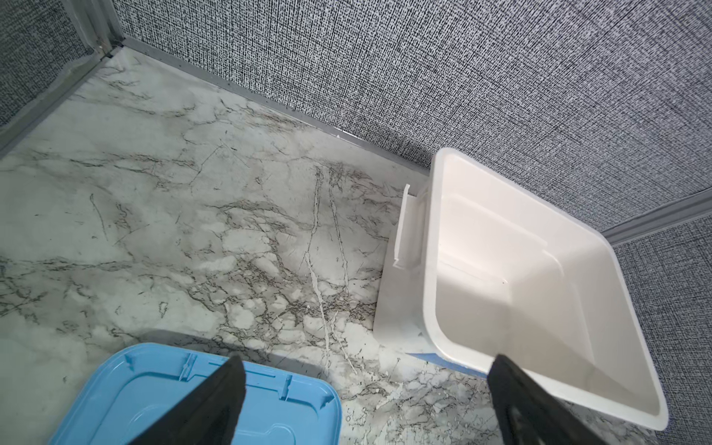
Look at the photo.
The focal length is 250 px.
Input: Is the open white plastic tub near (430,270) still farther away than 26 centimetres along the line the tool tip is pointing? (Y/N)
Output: N.
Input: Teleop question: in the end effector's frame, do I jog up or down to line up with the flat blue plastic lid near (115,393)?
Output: Down.
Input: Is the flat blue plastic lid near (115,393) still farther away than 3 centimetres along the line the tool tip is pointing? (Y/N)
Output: Y.
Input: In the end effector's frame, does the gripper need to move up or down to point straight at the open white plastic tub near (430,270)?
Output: Down.
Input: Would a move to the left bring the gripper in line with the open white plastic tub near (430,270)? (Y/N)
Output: N.
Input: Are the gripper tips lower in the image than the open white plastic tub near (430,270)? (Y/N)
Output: Y.
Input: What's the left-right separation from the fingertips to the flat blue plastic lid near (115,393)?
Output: 235 millimetres to the left.
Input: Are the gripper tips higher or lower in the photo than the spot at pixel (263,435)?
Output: Higher.
